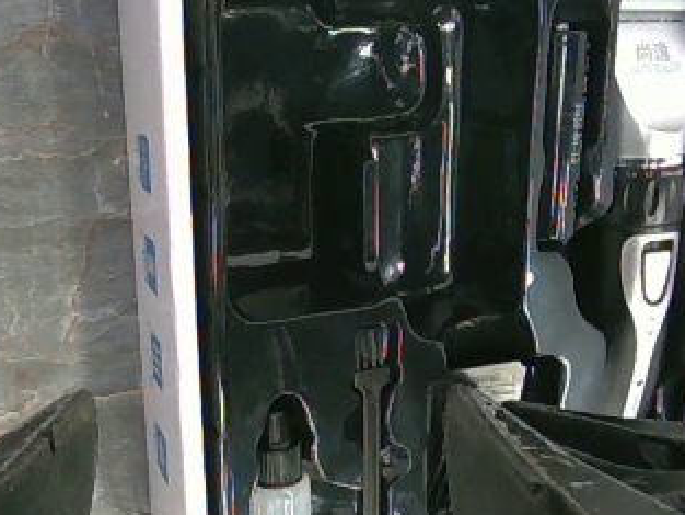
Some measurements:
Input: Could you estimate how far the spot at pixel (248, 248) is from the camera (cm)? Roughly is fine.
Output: 27 cm.
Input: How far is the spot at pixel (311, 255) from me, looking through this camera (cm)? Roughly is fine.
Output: Close to 27 cm.
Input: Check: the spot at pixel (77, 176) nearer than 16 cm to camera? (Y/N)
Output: N
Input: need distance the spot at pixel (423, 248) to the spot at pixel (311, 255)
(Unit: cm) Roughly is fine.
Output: Approximately 4 cm.
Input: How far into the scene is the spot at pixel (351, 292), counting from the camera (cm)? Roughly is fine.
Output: 26 cm or so.
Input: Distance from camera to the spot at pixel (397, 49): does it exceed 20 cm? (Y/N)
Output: Y
